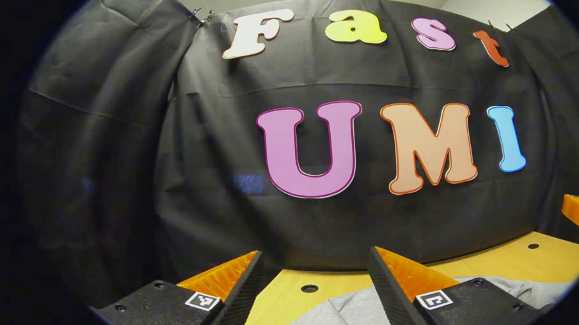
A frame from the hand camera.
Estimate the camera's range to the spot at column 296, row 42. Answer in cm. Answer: 64.6 cm
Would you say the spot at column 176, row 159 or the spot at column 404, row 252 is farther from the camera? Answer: The spot at column 176, row 159
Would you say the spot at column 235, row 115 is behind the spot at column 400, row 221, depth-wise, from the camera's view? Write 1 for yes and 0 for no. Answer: 1
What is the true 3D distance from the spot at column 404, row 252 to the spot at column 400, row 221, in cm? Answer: 13.0 cm
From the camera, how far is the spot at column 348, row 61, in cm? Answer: 59.2 cm
